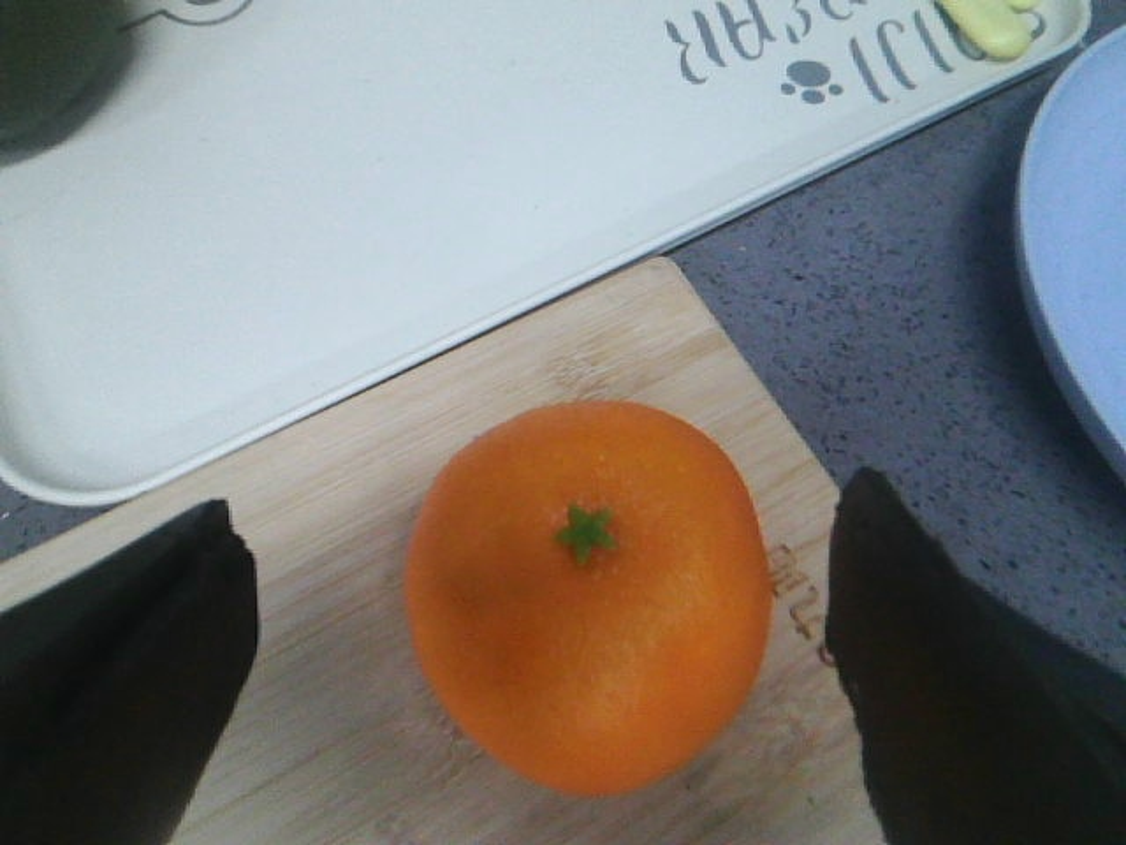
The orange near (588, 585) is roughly 3 in across.
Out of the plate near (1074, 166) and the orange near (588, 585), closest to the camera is the orange.
